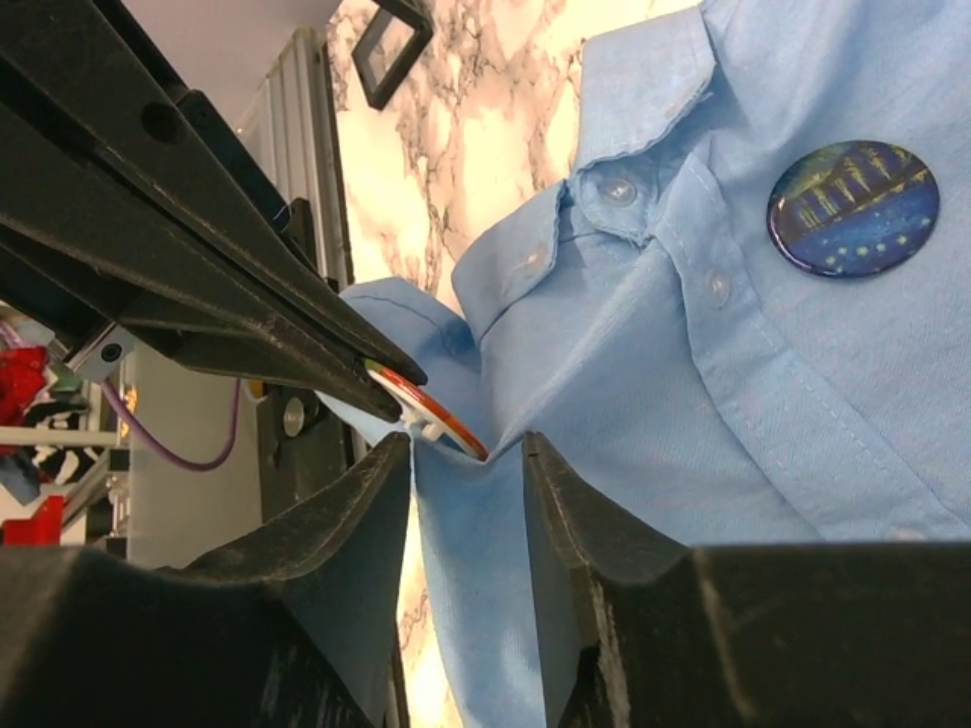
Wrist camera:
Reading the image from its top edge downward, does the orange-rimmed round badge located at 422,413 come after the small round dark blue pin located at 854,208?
Yes.
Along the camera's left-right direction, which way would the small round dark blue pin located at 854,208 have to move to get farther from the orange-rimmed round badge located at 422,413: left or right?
Right.
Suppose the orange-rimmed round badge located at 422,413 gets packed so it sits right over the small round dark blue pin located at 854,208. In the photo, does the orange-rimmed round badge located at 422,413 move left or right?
Right.
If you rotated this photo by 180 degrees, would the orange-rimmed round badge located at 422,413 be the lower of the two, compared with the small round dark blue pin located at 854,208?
No.
